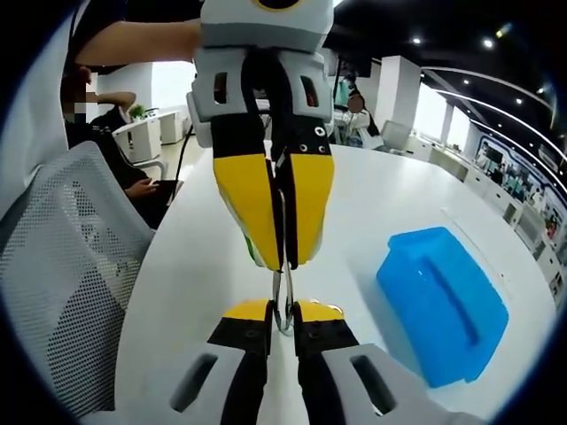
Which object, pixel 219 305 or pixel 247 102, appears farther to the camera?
pixel 219 305

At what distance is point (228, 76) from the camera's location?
7.4 centimetres

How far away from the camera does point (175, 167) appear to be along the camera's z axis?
225.4cm

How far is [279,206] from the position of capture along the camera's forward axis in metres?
0.078

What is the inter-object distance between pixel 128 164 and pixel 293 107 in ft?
3.261

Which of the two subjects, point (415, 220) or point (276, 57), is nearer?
point (276, 57)

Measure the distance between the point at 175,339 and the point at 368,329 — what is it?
16.9cm

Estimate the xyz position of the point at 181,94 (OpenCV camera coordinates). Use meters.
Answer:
(-2.399, -2.836, 3.155)

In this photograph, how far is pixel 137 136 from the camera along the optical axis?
2.205 m

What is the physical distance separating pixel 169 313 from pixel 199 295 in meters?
0.036

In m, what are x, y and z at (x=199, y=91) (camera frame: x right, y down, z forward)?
(-0.042, -0.061, 0.070)

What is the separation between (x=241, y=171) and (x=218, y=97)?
0.045m

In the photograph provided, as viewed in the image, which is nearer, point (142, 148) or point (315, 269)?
point (315, 269)

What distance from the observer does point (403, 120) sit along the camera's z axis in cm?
316.4

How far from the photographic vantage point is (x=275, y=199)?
0.074 m

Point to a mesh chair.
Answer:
(62,266)

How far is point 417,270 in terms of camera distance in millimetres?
126

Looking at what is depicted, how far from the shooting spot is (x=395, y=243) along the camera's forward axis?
0.156 meters
